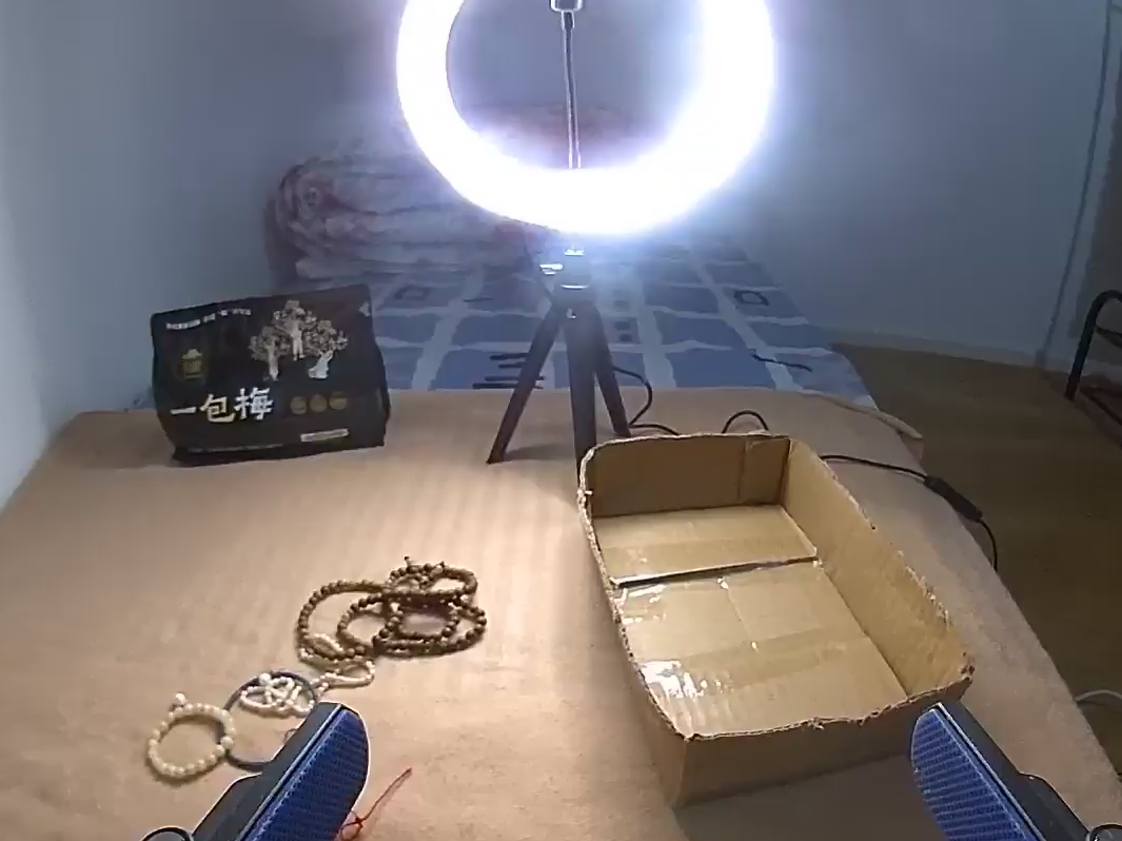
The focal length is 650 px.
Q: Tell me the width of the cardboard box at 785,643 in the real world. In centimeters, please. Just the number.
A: 18.0
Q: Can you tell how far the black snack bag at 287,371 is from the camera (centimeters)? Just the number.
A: 52.1
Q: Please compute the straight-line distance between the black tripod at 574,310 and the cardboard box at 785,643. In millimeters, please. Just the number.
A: 284
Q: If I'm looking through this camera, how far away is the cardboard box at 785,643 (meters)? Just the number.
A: 0.388
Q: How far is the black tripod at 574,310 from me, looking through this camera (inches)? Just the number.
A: 18.5
